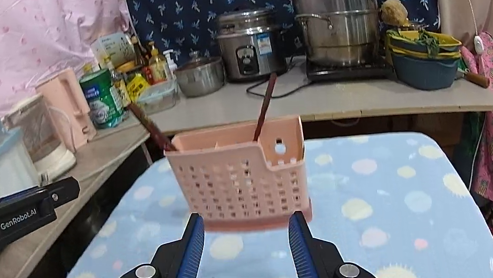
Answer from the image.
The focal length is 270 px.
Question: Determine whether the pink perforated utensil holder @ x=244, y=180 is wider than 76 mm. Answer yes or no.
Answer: yes

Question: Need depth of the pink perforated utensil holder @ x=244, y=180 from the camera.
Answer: 354 mm

